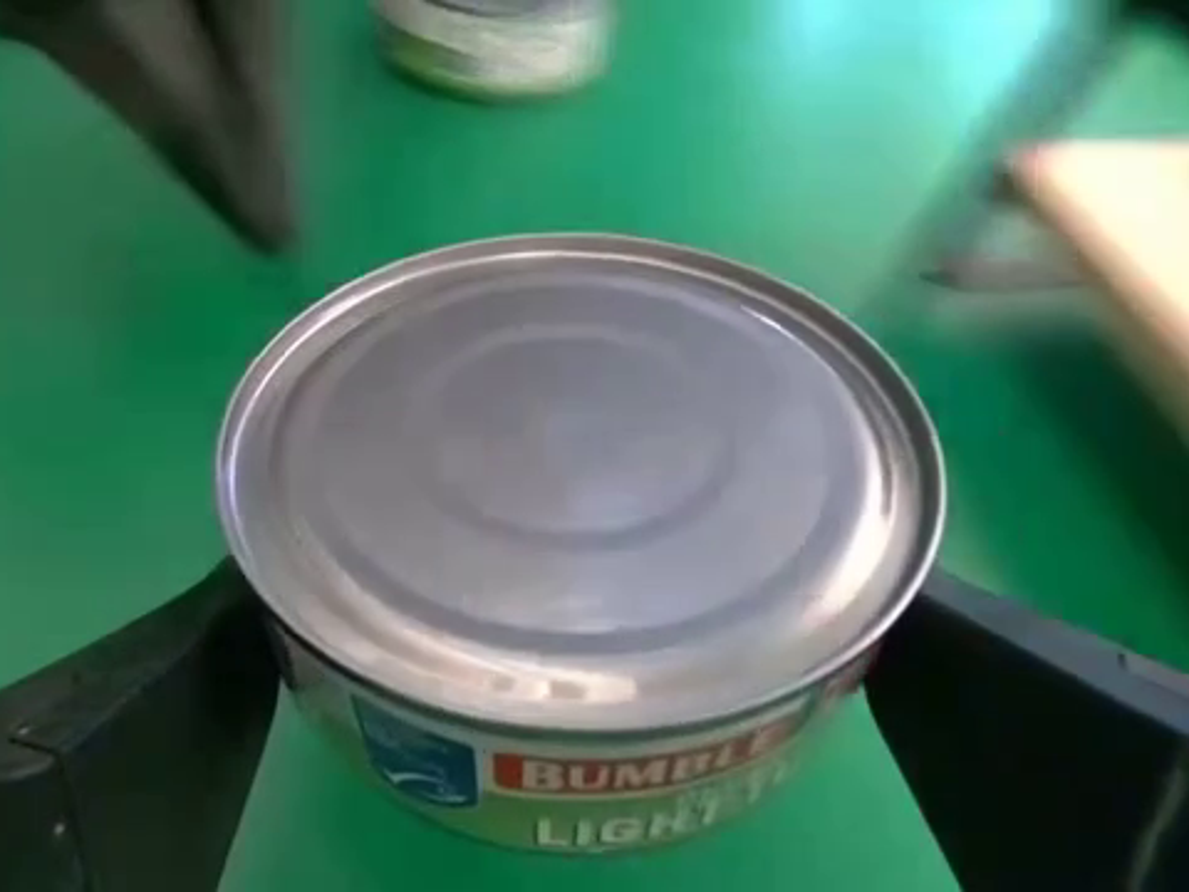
**Question:** How far should the jaws open to grab the silver tin (metres)?
**Answer:** 0.076

**Question:** Checking: how far is the silver tin from my camera right now (metres)?
**Answer:** 0.088

